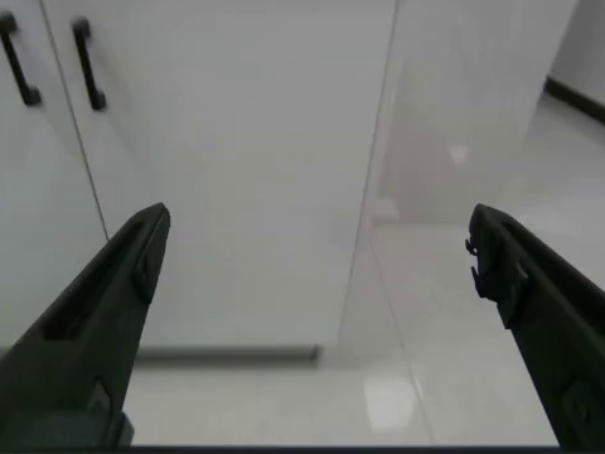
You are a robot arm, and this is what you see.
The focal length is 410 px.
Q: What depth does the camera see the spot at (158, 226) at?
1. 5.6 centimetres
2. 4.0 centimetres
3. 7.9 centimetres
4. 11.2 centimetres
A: 4. 11.2 centimetres
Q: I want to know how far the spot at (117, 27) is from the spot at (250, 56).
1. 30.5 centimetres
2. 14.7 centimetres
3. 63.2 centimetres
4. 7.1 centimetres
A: 2. 14.7 centimetres
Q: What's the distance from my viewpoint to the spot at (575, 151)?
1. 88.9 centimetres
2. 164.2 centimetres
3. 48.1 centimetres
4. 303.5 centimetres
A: 2. 164.2 centimetres
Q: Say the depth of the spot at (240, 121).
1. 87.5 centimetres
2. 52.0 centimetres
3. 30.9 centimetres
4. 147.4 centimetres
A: 2. 52.0 centimetres
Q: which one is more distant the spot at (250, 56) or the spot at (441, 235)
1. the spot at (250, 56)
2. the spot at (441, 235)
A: 2. the spot at (441, 235)
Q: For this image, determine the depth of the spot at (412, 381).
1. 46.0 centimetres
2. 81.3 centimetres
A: 2. 81.3 centimetres
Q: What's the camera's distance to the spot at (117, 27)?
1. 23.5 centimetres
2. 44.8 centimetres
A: 2. 44.8 centimetres
